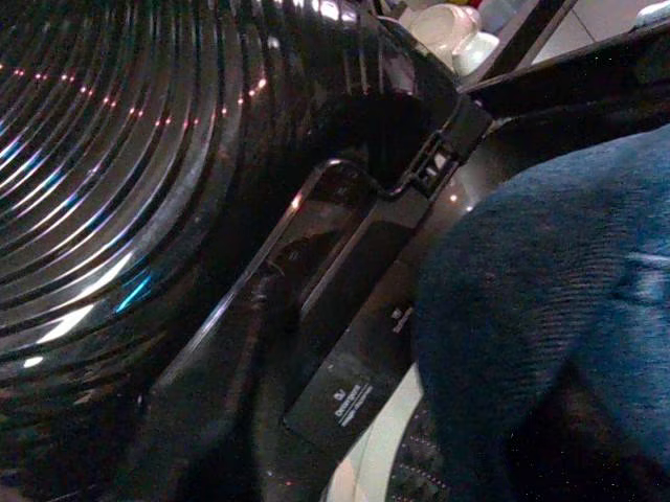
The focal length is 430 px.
So how far away from us is the surface at 553,274 in this picture? Roughly is fine.
3 inches
Q: distance between the surface at 479,320 and the surface at 606,269? Roughly is fine.
1 inch
Depth of the surface at 477,340 from the viewer? Roughly is fine.
3 inches
Find the depth of the surface at 479,320. Roughly is fine.
3 inches
Guess how far the surface at 566,240 is from the lens. Roughly is fine.
3 inches
how far is it the surface at 566,240 to the surface at 477,340
Roughly is fine.
1 inch
Checking: how far is the surface at 580,247 from my camera right now? Roughly is fine.
3 inches
How far off is the surface at 538,394 from whoever took this picture? Roughly is fine.
3 inches
